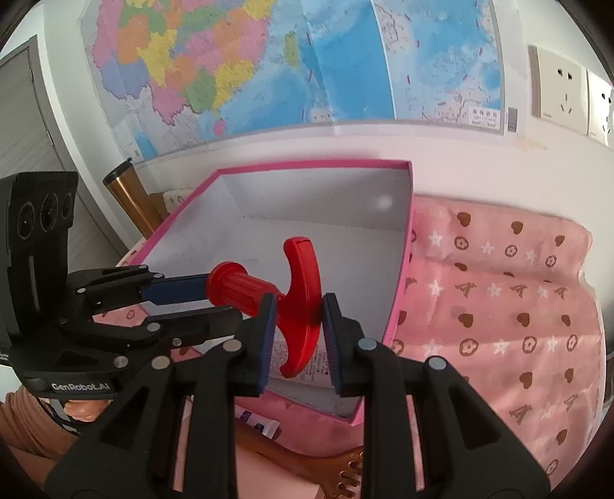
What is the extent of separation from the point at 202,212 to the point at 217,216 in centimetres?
3.2

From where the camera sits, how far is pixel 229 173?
34.9 cm

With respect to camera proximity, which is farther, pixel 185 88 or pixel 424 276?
pixel 185 88

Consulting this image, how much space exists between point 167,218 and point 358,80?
298mm

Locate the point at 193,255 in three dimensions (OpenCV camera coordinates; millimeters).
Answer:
(-159, 22, 335)

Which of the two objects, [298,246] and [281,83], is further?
[281,83]

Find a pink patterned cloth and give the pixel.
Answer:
[499, 307]

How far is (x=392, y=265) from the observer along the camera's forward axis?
0.861 feet

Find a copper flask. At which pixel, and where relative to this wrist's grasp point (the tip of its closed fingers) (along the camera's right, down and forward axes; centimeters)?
(130, 200), offset (-37.5, -12.7, 29.6)

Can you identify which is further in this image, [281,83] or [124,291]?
[281,83]

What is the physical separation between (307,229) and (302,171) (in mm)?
93

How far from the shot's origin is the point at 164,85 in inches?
12.58

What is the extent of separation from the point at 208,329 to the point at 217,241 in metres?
0.286

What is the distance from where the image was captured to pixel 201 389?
55 mm

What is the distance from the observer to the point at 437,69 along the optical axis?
159 mm

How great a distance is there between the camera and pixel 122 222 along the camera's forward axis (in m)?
1.151

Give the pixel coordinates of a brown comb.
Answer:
[345, 472]

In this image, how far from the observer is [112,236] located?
1145 millimetres

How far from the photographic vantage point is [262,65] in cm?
23.9

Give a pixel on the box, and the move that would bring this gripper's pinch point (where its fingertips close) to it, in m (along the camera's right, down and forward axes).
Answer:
(315, 164), offset (0.020, -0.129, 0.149)

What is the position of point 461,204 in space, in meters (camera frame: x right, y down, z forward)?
(0.196, -0.044, 0.231)
